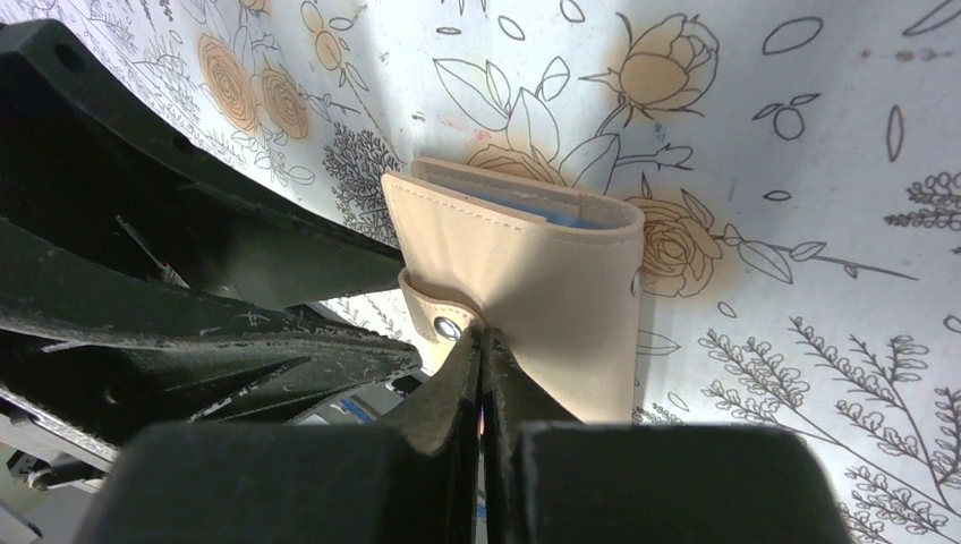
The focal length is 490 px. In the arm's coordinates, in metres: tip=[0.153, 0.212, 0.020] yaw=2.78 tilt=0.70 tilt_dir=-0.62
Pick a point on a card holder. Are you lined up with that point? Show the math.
Card holder: pixel (521, 248)
Where the gripper would land if it went straight down: (515, 307)
Error right in the image ~ 0.012 m
Error up in the image ~ 0.039 m
Image right, in the arm's axes = (cos(yaw), sin(yaw)) = (cos(2.78), sin(2.78)) = (-0.935, 0.354)
Image up, in the arm's axes = (-sin(yaw), cos(yaw)) = (-0.354, -0.935)
Move = error right * image right + error up * image up = 0.012 * (-0.935, 0.354) + 0.039 * (-0.354, -0.935) = (-0.025, -0.032) m
Target = tip + move = (0.153, 0.212) + (-0.025, -0.032) = (0.128, 0.180) m
Distance to move = sqrt((-0.025)**2 + (-0.032)**2) = 0.041 m
Lined up (within 0.02 m)? 0.041 >= 0.02, so no
